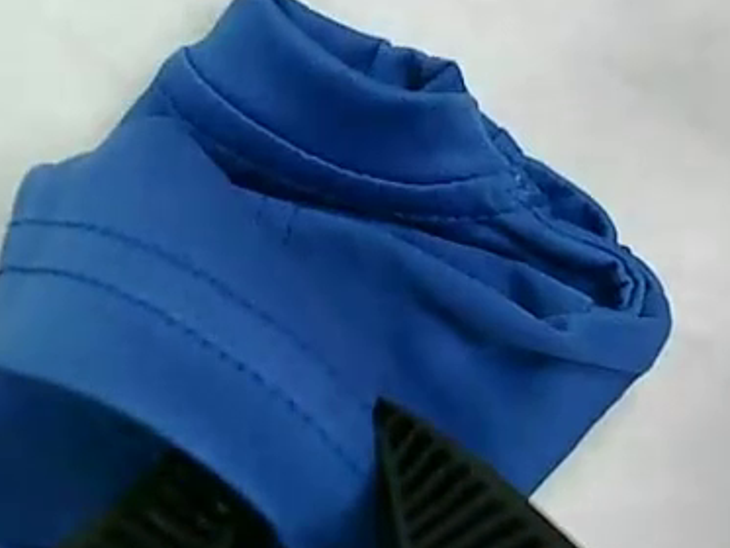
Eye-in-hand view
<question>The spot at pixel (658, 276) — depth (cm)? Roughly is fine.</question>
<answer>19 cm or so.</answer>
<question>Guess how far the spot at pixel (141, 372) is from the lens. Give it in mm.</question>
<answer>The depth is 109 mm.</answer>
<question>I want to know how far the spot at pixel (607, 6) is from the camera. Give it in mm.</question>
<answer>178 mm from the camera.</answer>
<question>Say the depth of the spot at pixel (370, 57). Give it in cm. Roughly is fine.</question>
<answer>Its depth is about 17 cm.</answer>
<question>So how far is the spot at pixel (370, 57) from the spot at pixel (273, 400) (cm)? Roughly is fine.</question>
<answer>That's roughly 8 cm.</answer>
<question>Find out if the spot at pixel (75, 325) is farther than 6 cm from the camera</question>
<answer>Yes.</answer>
